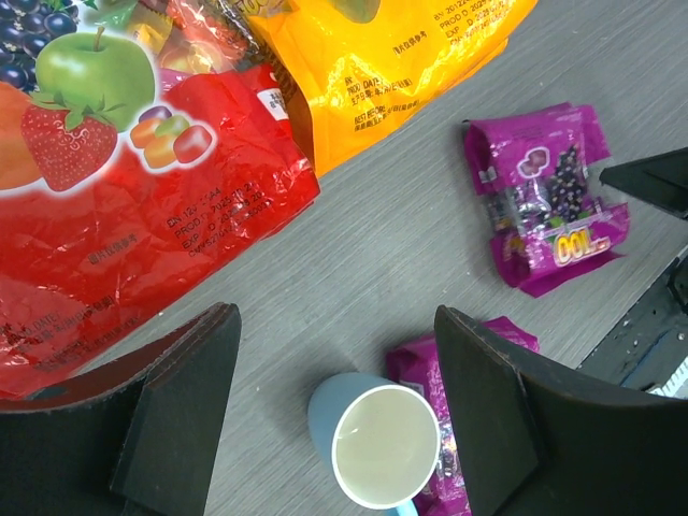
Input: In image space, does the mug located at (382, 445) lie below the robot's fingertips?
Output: Yes
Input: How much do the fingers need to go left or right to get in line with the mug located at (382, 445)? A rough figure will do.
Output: Right by 33 mm
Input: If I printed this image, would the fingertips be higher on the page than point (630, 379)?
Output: Yes
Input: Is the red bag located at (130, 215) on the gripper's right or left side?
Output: Left
